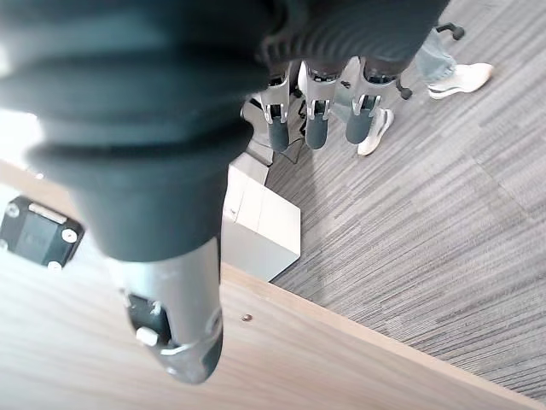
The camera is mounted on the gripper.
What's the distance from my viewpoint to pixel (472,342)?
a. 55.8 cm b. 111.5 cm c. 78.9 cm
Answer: c. 78.9 cm
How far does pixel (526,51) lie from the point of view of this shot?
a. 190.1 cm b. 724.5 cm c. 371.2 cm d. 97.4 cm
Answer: d. 97.4 cm
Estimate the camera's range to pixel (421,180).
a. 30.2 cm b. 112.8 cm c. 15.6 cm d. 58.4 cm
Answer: b. 112.8 cm
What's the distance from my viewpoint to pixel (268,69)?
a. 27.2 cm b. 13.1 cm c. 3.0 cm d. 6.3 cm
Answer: d. 6.3 cm
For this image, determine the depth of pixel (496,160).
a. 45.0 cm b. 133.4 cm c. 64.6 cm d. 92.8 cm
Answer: d. 92.8 cm
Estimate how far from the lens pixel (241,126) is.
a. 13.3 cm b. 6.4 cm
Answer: b. 6.4 cm
